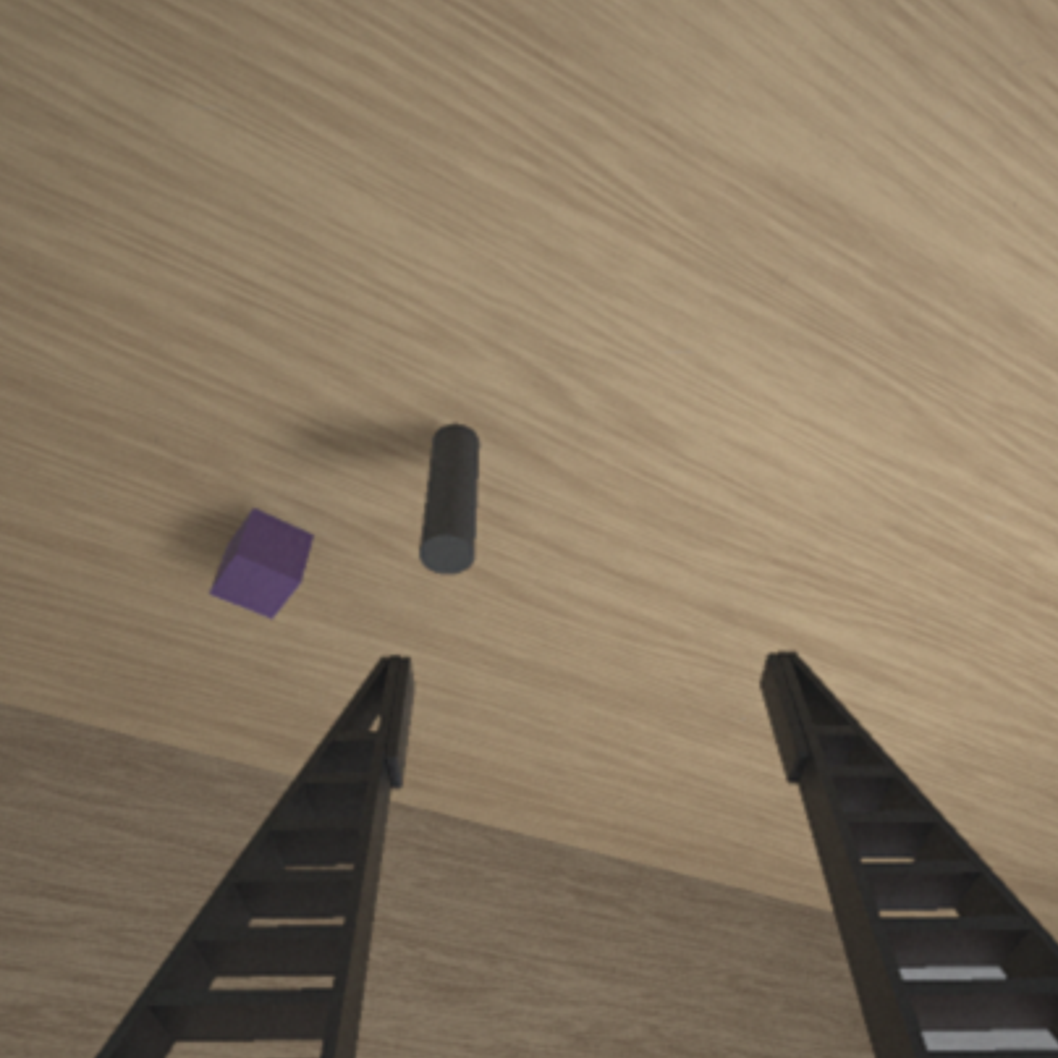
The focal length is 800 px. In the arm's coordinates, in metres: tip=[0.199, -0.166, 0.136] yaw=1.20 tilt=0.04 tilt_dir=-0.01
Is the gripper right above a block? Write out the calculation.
Block: pixel (263, 564)
Going straight down, the gripper lands at: (547, 235)
Gap right in the image ≈ -0.118 m
Gap up in the image ≈ -0.129 m
Image right, in the arm's axes = (cos(yaw), sin(yaw)) = (cos(1.20), sin(1.20)) = (0.362, 0.932)
Image up, in the arm's axes = (-sin(yaw), cos(yaw)) = (-0.932, 0.362)
Move = gap right × image right + gap up × image up = -0.118 × (0.362, 0.932) + (-0.129) × (-0.932, 0.362) = (0.078, -0.157) m
Target = tip + move = (0.199, -0.166) + (0.078, -0.157) = (0.277, -0.323) m
Length of the move = √(0.078² + (-0.157)²) = 0.175 m
Lined up (within 0.02 m)? 0.175 ≥ 0.02, so no
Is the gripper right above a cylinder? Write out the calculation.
Cylinder: pixel (451, 501)
Going straight down, the gripper lands at: (547, 235)
Gap right in the image ≈ -0.036 m
Gap up in the image ≈ -0.079 m
Image right, in the arm's axes = (cos(yaw), sin(yaw)) = (cos(1.20), sin(1.20)) = (0.362, 0.932)
Image up, in the arm's axes = (-sin(yaw), cos(yaw)) = (-0.932, 0.362)
Move = gap right × image right + gap up × image up = -0.036 × (0.362, 0.932) + (-0.079) × (-0.932, 0.362) = (0.061, -0.062) m
Target = tip + move = (0.199, -0.166) + (0.061, -0.062) = (0.260, -0.228) m
Length of the move = √(0.061² + (-0.062)²) = 0.087 m
Lined up (within 0.02 m)? 0.087 ≥ 0.02, so no
